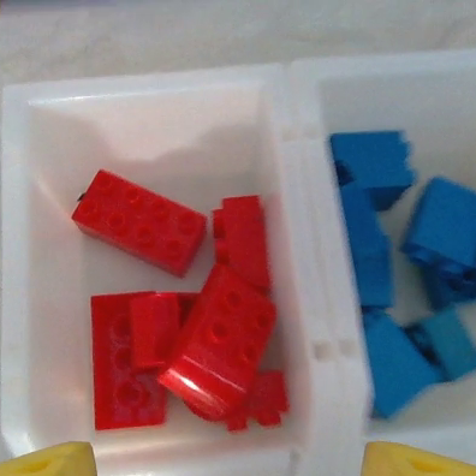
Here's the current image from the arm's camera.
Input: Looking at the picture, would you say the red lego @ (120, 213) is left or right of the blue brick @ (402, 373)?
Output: Left.
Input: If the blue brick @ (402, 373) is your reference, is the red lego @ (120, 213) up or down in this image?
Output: Up.
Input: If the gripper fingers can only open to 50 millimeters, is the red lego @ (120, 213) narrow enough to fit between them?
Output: Yes.
